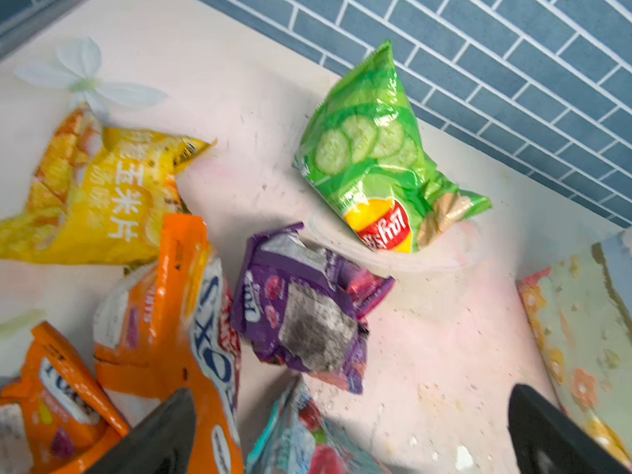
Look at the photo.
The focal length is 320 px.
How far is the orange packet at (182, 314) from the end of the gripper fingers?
Approximately 8.8 cm.
